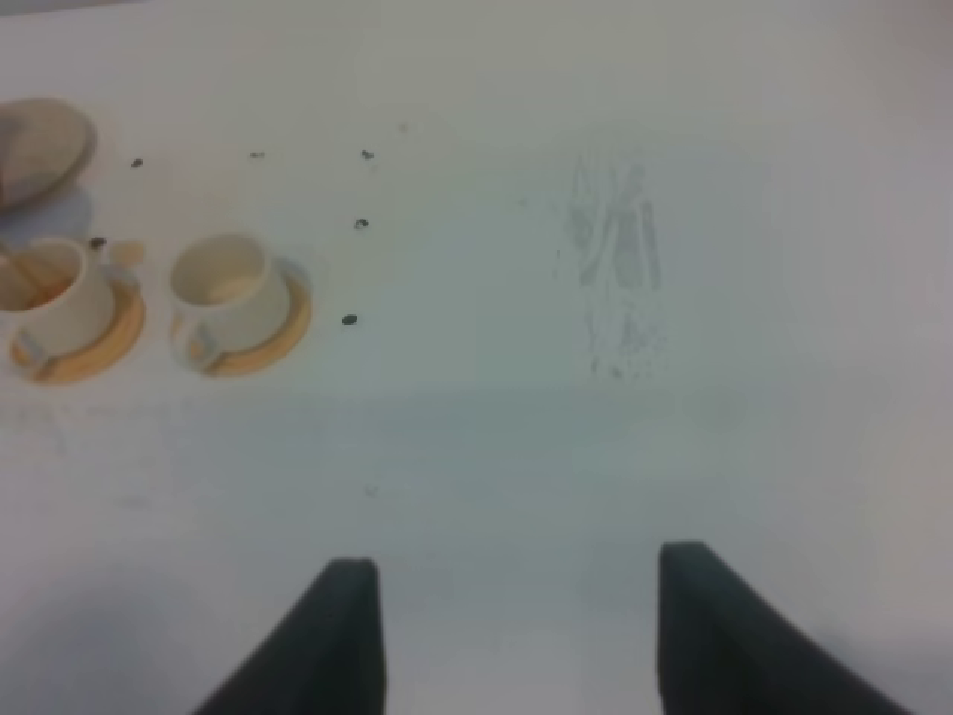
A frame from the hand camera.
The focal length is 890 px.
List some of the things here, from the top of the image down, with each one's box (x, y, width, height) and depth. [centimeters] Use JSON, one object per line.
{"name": "round wooden coaster", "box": [0, 98, 94, 114], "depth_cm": 58.9}
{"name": "beige cup", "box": [168, 234, 122, 137], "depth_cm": 48.0}
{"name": "beige cup", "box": [0, 237, 116, 137], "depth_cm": 46.0}
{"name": "round wooden coaster", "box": [171, 274, 140, 103], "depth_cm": 46.0}
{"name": "round wooden coaster", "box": [10, 282, 136, 102], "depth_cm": 48.7}

